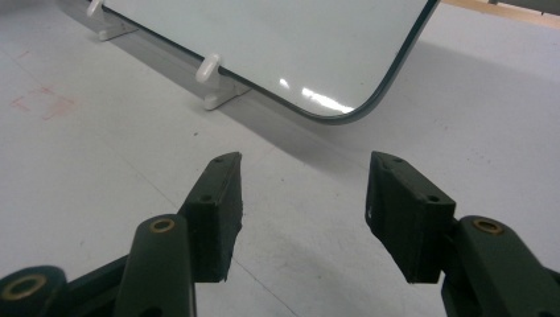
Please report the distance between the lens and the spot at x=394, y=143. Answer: 7.8 inches
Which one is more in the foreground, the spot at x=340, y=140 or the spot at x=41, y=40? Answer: the spot at x=340, y=140
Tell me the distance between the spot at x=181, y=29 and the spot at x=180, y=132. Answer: 3.3 inches
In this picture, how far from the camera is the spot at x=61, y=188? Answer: 6.8 inches
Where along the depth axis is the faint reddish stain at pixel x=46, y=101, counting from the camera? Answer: 8.9 inches
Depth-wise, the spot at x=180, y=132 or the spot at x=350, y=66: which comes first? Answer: the spot at x=350, y=66
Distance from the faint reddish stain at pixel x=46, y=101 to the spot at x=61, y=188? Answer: 3.9 inches
